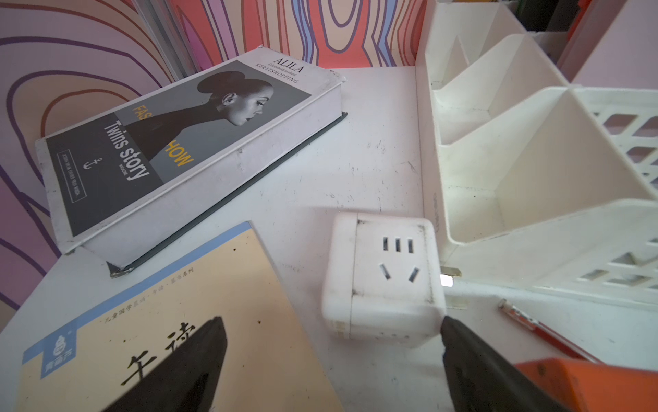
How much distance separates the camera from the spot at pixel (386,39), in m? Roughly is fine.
0.36 m
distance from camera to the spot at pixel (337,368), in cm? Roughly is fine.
14 cm
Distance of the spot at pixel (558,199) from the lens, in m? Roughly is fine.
0.13 m
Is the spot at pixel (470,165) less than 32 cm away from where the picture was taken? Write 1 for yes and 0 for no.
1
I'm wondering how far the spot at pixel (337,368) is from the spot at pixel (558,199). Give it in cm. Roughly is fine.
16 cm
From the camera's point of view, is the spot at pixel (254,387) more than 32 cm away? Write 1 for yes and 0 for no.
0
